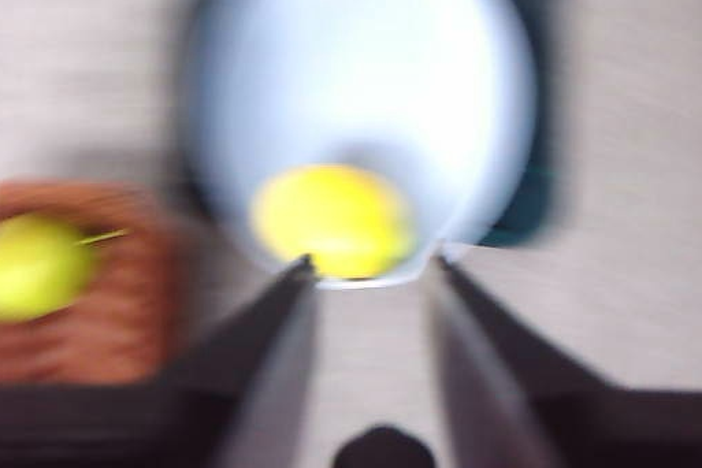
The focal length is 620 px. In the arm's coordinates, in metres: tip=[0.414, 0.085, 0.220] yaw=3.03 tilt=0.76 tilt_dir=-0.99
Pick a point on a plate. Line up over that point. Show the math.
Plate: at (378, 28)
Where the gripper would land: (592, 281)
Error right in the image ~ -0.103 m
Error up in the image ~ 0.137 m
Image right, in the arm's axes = (cos(yaw), sin(yaw)) = (cos(3.03), sin(3.03)) = (-0.994, 0.111)
Image up, in the arm's axes = (-sin(yaw), cos(yaw)) = (-0.111, -0.994)
Move = error right * image right + error up * image up = -0.103 * (-0.994, 0.111) + 0.137 * (-0.111, -0.994) = (0.087, -0.148) m
New position = tip + move = (0.414, 0.085) + (0.087, -0.148) = (0.501, -0.063) m
Length of the move = sqrt(0.087**2 + (-0.148)**2) = 0.172 m
Lined up to begin with (within 0.02 m)? 0.172 >= 0.02, so no
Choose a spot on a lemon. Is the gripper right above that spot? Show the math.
Lemon: at (330, 219)
Where the gripper would land: (592, 281)
Error right in the image ~ -0.107 m
Error up in the image ~ 0.027 m
Image right, in the arm's axes = (cos(yaw), sin(yaw)) = (cos(3.03), sin(3.03)) = (-0.994, 0.111)
Image up, in the arm's axes = (-sin(yaw), cos(yaw)) = (-0.111, -0.994)
Move = error right * image right + error up * image up = -0.107 * (-0.994, 0.111) + 0.027 * (-0.111, -0.994) = (0.103, -0.039) m
New position = tip + move = (0.414, 0.085) + (0.103, -0.039) = (0.517, 0.046) m
Length of the move = sqrt(0.103**2 + (-0.039)**2) = 0.110 m
Lined up (within 0.02 m)? 0.110 >= 0.02, so no
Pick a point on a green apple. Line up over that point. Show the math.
Green apple: at (22, 266)
Where the gripper would land: (592, 281)
Error right in the image ~ -0.348 m
Error up in the image ~ 0.003 m
Image right, in the arm's axes = (cos(yaw), sin(yaw)) = (cos(3.03), sin(3.03)) = (-0.994, 0.111)
Image up, in the arm's axes = (-sin(yaw), cos(yaw)) = (-0.111, -0.994)
Move = error right * image right + error up * image up = -0.348 * (-0.994, 0.111) + 0.003 * (-0.111, -0.994) = (0.346, -0.042) m
New position = tip + move = (0.414, 0.085) + (0.346, -0.042) = (0.760, 0.043) m
Length of the move = sqrt(0.346**2 + (-0.042)**2) = 0.349 m
Lined up to begin with (within 0.02 m)? 0.349 >= 0.02, so no
